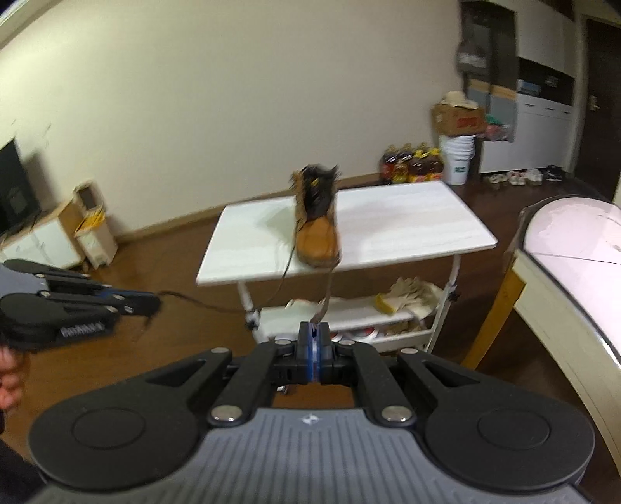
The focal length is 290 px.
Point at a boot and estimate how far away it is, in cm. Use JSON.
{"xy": [318, 247], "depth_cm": 63.6}
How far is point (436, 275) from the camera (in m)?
1.451
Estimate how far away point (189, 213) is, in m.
2.230
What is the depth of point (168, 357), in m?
1.271
